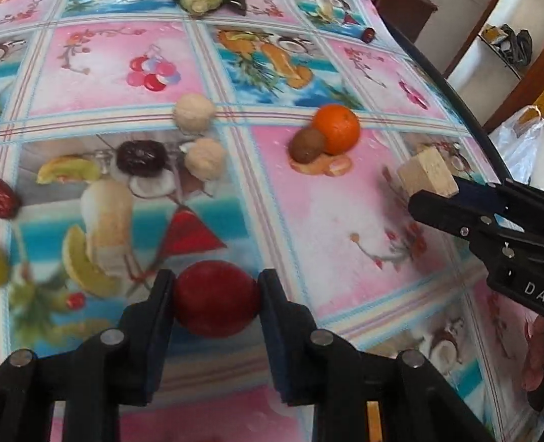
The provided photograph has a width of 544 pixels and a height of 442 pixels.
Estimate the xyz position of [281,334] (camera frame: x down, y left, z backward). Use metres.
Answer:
(0.031, -0.004, -0.081)

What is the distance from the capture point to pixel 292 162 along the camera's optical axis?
193mm

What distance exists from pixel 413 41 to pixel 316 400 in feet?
5.756

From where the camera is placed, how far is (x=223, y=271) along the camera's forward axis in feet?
0.347

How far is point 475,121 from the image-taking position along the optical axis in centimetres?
34.4

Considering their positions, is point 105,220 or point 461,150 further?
point 461,150

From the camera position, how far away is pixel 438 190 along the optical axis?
0.536 ft

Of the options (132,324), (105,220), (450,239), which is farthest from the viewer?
(450,239)

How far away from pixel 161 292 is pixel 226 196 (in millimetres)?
80

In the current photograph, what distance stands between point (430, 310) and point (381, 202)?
81mm

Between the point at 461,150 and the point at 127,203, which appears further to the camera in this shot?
the point at 461,150

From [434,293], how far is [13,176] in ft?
0.874

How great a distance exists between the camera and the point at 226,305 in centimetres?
9.9

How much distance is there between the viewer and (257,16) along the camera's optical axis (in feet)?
0.954

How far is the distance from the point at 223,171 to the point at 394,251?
119 millimetres

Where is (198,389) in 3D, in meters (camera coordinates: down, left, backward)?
(0.072, 0.028, -0.116)

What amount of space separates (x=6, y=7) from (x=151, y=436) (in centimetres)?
41.9

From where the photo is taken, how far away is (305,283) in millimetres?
157

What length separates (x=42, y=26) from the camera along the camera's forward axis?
0.183m

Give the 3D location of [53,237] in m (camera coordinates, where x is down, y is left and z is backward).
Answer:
(0.010, 0.102, -0.120)

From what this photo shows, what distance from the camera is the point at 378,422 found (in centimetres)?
12.4

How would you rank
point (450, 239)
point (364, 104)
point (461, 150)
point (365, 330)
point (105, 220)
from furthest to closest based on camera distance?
point (461, 150)
point (364, 104)
point (450, 239)
point (365, 330)
point (105, 220)

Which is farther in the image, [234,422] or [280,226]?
[280,226]
